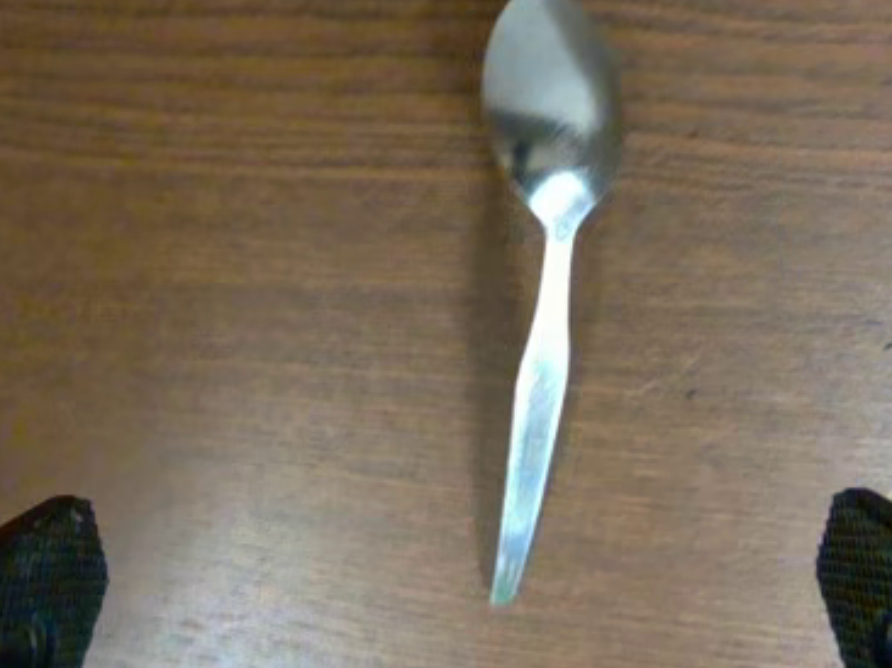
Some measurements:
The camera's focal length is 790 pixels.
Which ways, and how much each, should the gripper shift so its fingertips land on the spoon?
1.5cm to the right; 4.0cm up; 6.8cm forward
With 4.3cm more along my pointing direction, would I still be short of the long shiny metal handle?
Yes
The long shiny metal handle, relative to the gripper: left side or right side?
Right
